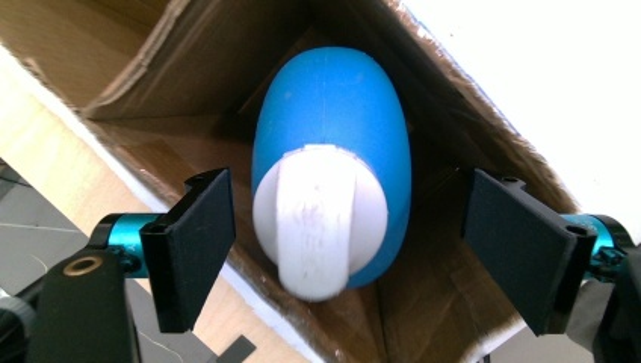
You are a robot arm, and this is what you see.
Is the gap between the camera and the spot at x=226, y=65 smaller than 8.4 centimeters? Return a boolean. False
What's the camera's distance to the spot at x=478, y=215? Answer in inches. 4 inches.
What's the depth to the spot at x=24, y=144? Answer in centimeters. 32 centimeters.
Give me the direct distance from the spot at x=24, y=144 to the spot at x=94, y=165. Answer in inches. 3 inches.
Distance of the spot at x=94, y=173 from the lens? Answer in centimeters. 32 centimeters.
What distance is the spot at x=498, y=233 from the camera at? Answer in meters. 0.09 meters.
